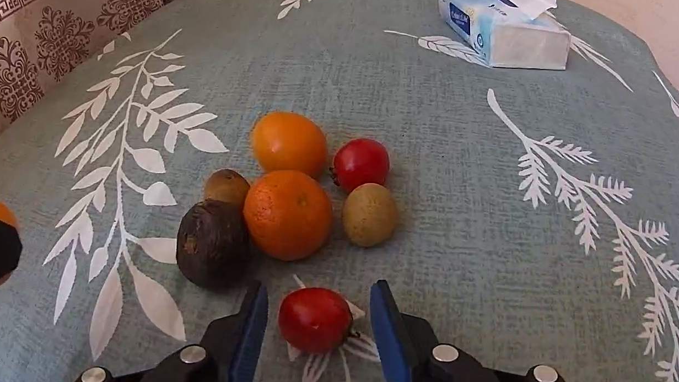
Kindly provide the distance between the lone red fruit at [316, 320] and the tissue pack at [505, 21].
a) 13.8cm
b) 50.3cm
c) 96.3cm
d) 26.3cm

d

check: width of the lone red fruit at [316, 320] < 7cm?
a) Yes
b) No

a

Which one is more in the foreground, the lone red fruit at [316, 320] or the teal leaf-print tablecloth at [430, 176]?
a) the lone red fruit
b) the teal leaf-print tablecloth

a

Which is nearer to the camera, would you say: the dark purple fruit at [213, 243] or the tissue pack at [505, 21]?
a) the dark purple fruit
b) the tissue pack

a

